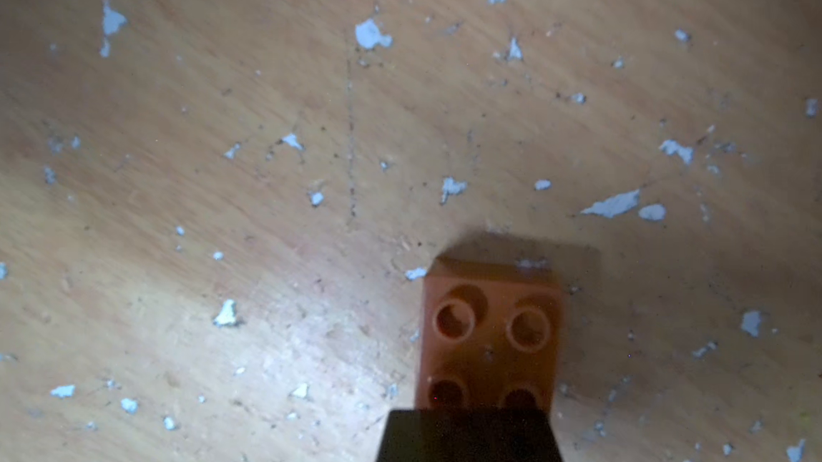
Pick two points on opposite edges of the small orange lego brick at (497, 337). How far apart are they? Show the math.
Real size ≈ 2.9 cm
Endpoints: (421, 332), (558, 342)
Size in pixels = √((558 − 421)² + (342 − 332)²) = 137 px
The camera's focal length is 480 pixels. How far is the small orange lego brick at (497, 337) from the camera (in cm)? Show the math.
Depth = focal length × real size ÷ size in pixels = 480 × 2.9 ÷ 137 = 10.2 cm
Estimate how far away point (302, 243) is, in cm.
12.8
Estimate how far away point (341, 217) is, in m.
0.127
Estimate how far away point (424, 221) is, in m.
0.126
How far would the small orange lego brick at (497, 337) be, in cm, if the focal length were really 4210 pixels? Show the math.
Depth = focal length × real size ÷ size in pixels = 4210 × 2.9 ÷ 137 = 89.1 cm
